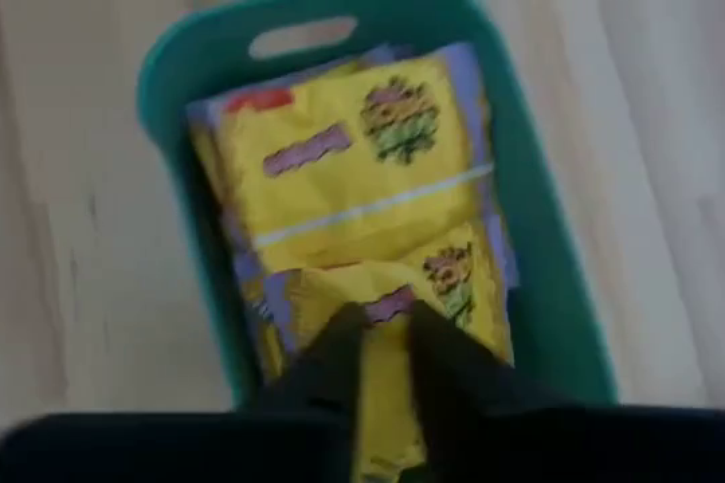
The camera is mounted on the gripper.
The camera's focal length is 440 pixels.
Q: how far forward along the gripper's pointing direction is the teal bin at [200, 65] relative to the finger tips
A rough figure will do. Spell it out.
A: four centimetres
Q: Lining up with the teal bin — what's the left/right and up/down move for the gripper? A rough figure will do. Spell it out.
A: left by five centimetres, up by six centimetres
